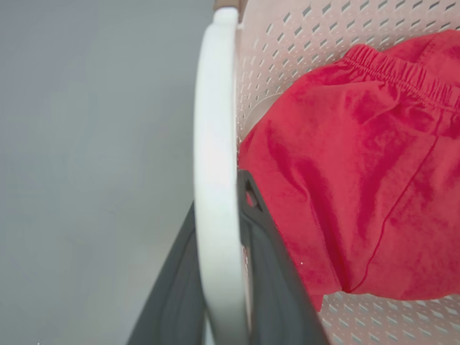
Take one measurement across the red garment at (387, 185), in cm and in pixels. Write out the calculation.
Physical size ≈ 15.9 cm
Edges: (377, 51), (396, 298)
Apparent size = sqrt((396 - 377)^2 + (298 - 51)^2) = 248 px
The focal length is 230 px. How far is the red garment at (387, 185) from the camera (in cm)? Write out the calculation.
Depth = focal length * physical size / apparent size = 230 * 15.9 / 248 = 14.7 cm
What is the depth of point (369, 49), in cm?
14.9
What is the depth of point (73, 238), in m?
0.198
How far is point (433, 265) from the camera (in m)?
0.138
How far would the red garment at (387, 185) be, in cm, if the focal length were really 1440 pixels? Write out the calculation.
Depth = focal length * physical size / apparent size = 1440 * 15.9 / 248 = 92.3 cm
